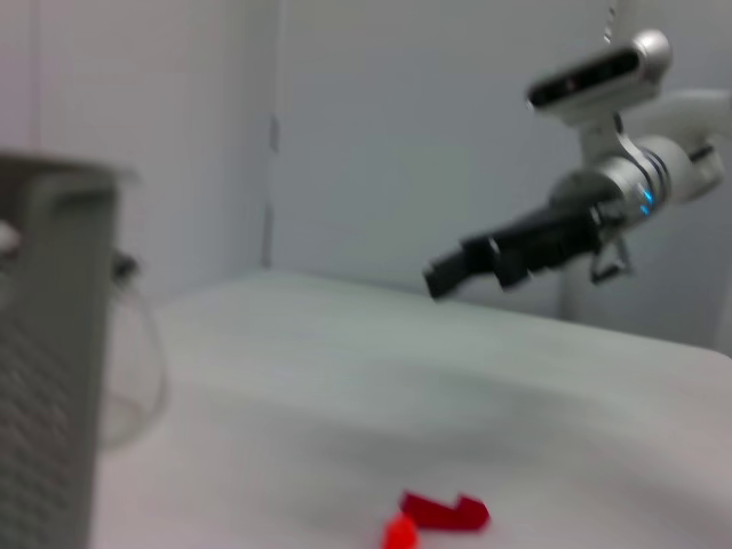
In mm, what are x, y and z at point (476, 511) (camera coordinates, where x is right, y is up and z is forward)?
(65, -129, 391)

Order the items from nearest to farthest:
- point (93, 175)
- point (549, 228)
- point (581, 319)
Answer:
1. point (93, 175)
2. point (549, 228)
3. point (581, 319)

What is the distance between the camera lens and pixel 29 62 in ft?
1.79

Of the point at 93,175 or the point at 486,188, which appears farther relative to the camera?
the point at 486,188

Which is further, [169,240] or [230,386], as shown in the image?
[169,240]

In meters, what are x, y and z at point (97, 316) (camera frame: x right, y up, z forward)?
(-0.105, -0.015, 0.281)

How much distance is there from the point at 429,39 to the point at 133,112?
14.56 inches

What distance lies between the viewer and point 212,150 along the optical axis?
2.613ft

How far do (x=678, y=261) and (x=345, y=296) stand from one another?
393mm

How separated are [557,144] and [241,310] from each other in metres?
0.41

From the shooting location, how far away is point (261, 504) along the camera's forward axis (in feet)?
1.28

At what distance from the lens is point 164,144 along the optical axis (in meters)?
0.72

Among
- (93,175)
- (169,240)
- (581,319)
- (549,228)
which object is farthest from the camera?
(581,319)

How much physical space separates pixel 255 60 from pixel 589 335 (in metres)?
0.51

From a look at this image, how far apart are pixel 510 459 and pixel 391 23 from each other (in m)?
0.58

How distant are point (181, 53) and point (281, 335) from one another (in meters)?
0.31

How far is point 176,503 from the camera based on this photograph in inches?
15.21

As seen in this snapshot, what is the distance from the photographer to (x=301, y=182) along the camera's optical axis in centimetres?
92.1

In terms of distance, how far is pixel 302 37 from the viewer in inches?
34.90

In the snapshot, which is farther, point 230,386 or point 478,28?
point 478,28

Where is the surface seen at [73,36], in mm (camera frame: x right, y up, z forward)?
(-236, 203, 583)

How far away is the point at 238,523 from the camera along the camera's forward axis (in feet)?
1.23

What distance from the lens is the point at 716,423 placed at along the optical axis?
56.2 cm
